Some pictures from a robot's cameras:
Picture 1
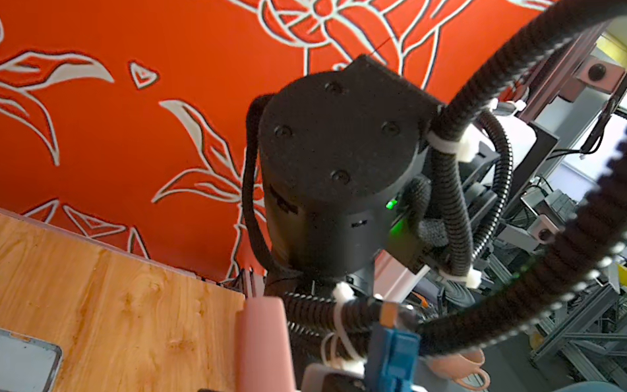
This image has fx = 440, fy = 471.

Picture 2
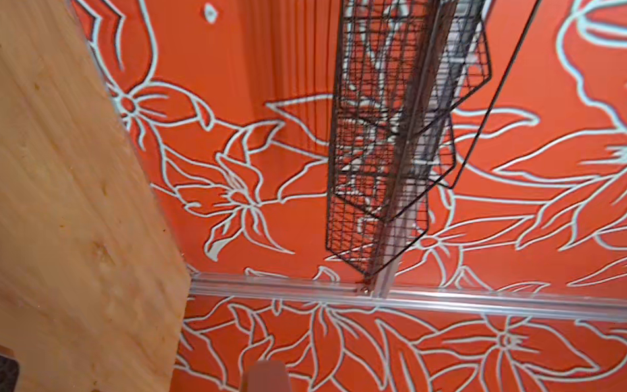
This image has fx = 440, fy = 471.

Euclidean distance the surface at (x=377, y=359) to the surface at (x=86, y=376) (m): 0.57
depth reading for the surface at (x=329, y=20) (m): 0.49
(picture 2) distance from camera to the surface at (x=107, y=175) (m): 0.51
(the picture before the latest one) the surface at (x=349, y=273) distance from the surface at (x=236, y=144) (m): 0.58
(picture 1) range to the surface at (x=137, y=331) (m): 0.58
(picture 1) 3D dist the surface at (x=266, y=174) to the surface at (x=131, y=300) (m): 0.55
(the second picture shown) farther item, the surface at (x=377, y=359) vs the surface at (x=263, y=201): surface at (x=377, y=359)
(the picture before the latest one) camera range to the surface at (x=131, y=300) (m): 0.63
